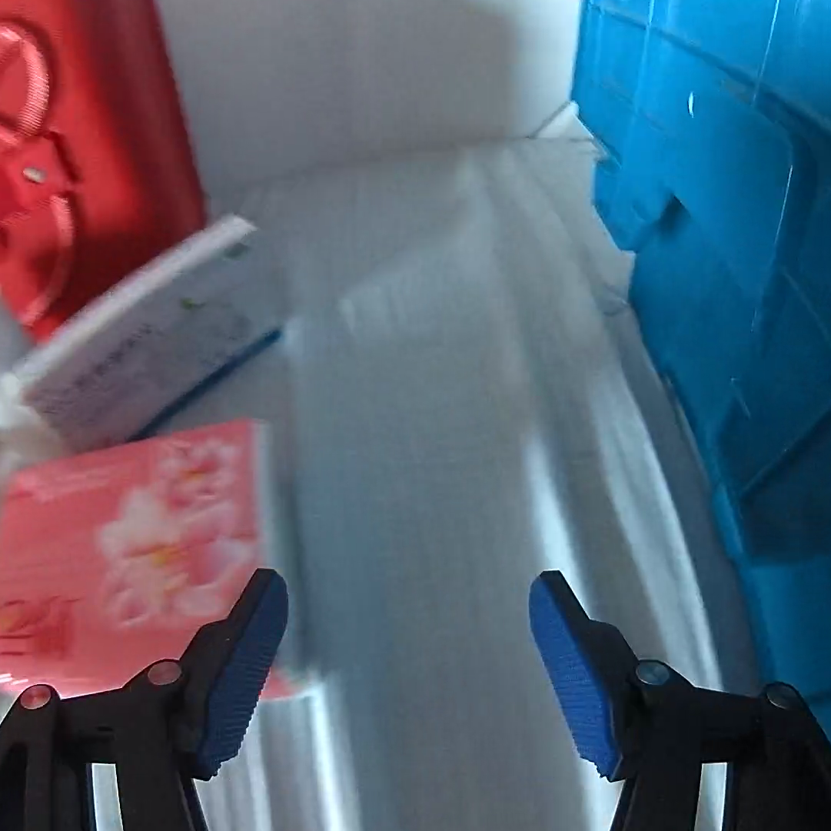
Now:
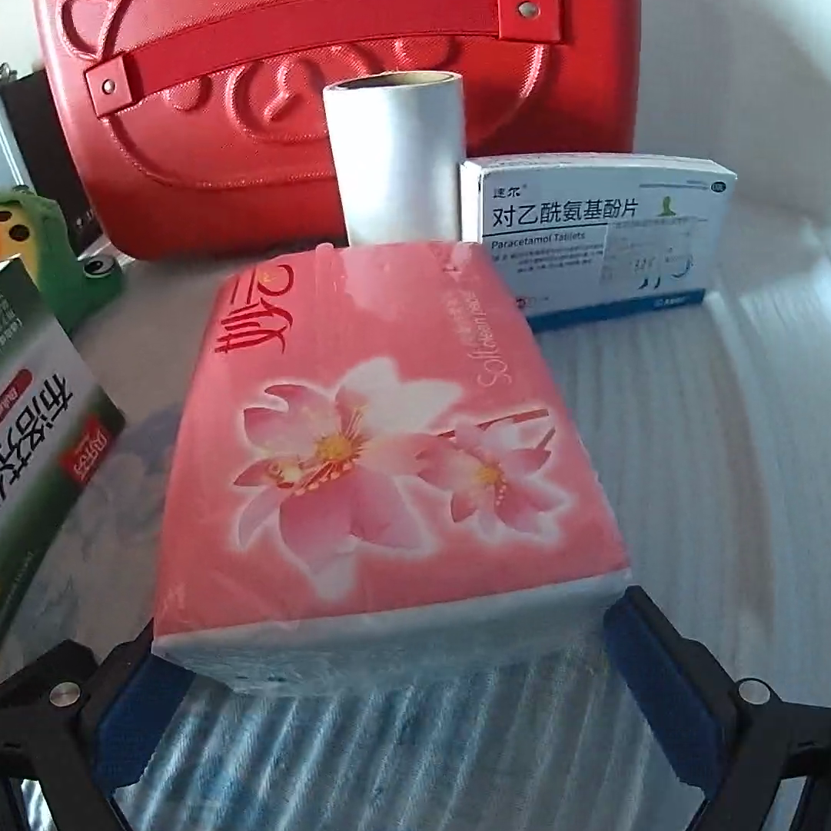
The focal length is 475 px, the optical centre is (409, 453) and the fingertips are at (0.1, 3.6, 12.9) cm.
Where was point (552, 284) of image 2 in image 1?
[122, 417]
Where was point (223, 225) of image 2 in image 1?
out of view
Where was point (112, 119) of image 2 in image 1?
out of view
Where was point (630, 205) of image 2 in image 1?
[146, 329]
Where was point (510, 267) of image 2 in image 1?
[84, 427]
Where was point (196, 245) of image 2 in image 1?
out of view
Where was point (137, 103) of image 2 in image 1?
out of view
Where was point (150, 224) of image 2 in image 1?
out of view
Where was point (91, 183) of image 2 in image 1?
out of view
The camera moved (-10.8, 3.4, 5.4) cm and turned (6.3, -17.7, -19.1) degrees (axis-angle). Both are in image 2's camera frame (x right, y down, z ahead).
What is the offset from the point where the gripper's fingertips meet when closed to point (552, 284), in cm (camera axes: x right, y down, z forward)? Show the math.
In image 1: (122, 417)
Lens distortion: too large to triangulate
Depth ≈ 15.9 cm
Right of the camera ≈ 5.2 cm
Down from the camera ≈ -6.1 cm
From the fingertips = (right, down, depth) - fingertips = (5.2, -6.1, 15.9) - (0.1, 3.6, 12.9) = (5.1, -9.7, 3.0) cm
Between the fingers? no
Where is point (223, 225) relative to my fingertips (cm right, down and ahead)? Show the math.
In image 1: out of view, so can't triangulate
Depth ≈ 20.4 cm
Right of the camera ≈ -9.3 cm
Down from the camera ≈ -11.4 cm
From the fingertips = (right, down, depth) - fingertips = (-9.3, -11.4, 20.4) - (0.1, 3.6, 12.9) = (-9.4, -15.0, 7.5) cm
Between the fingers? no
